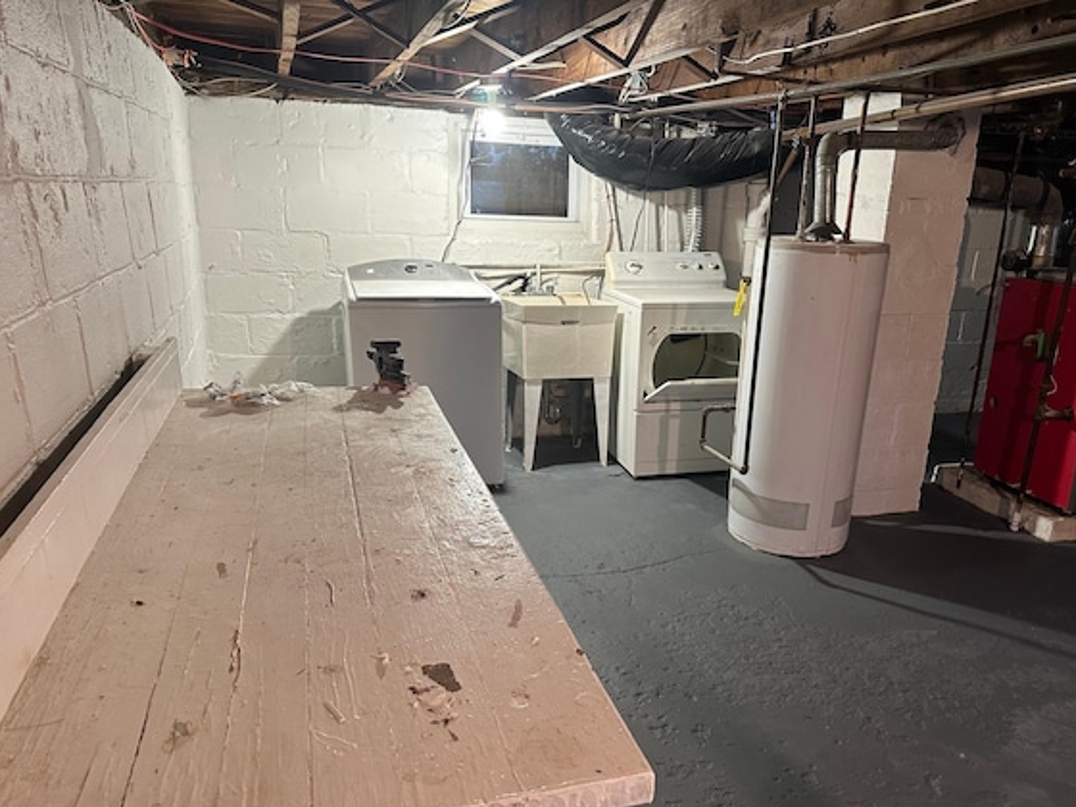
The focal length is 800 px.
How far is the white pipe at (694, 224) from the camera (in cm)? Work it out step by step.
Edge pixels: (697, 188), (694, 252)
True size ≈ 36.0 cm
Apparent size = sqrt((697 - 694)^2 + (252 - 188)^2) = 64 px
Distance = focal length * true size / apparent size = 800 * 36.0 / 64 = 450.0 cm
